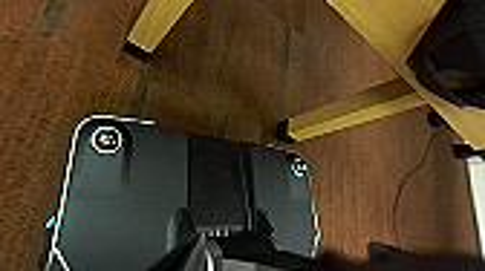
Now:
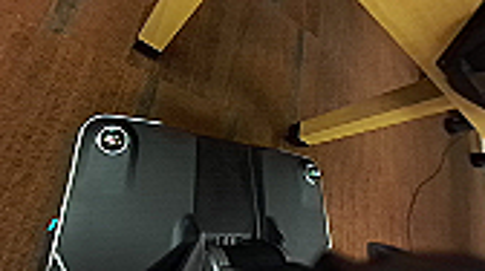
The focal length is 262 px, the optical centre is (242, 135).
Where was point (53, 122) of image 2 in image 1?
[46, 125]
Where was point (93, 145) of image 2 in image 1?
[88, 145]
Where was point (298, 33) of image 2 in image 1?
[285, 32]
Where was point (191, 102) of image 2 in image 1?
[182, 102]
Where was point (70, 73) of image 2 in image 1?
[61, 76]
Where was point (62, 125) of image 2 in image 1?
[55, 127]
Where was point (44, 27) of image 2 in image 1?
[33, 30]
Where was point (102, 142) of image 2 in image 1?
[96, 142]
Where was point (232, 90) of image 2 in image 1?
[221, 89]
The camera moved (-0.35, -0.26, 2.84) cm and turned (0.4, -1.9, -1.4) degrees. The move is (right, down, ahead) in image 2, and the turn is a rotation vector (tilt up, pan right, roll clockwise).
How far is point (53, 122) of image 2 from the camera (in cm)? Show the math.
In image 1: (46, 125)
Lens distortion: small
With the camera's turn undone = (46, 125) rotated by (-0.4, 1.9, 1.4) degrees = (60, 122)
Parallax in x = 60 - 53 = 7 px, too small to triangulate
Depth: about 69.1 cm
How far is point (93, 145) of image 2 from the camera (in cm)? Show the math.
In image 1: (88, 145)
Lens distortion: small
With the camera's turn undone = (88, 145) rotated by (-0.4, 1.9, 1.4) degrees = (99, 143)
Parallax in x = 99 - 93 = 6 px, too small to triangulate
Depth: about 46.8 cm
